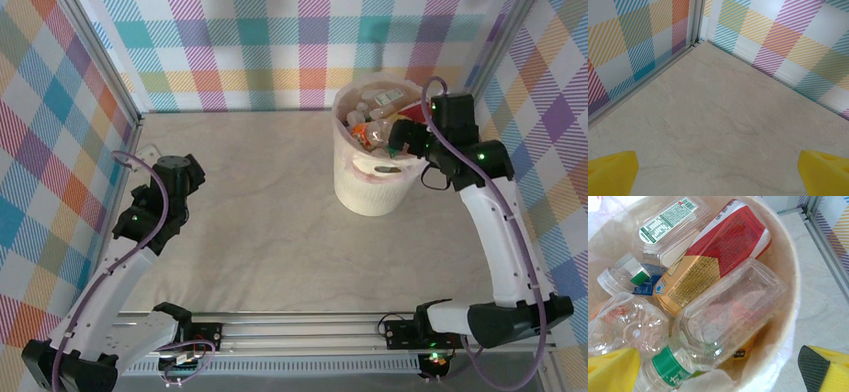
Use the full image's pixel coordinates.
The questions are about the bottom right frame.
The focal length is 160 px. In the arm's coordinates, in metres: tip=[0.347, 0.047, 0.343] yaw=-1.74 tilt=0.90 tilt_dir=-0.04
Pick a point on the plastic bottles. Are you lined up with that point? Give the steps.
Plastic bottles: at (722, 314)
Going straight down, the gripper lands at: (728, 359)
Gap right in the image ≈ -0.002 m
Gap up in the image ≈ 0.036 m
Image right, in the arm's axes = (cos(yaw), sin(yaw)) = (cos(-1.74), sin(-1.74)) = (-0.168, -0.986)
Image up, in the arm's axes = (-sin(yaw), cos(yaw)) = (0.986, -0.168)
Move = gap right × image right + gap up × image up = -0.002 × (-0.168, -0.986) + 0.036 × (0.986, -0.168) = (0.036, -0.004) m
New position = tip + move = (0.347, 0.047) + (0.036, -0.004) = (0.383, 0.043) m
Length of the move = √(0.036² + (-0.004)²) = 0.036 m
Lined up (within 0.02 m)? 0.036 ≥ 0.02, so no
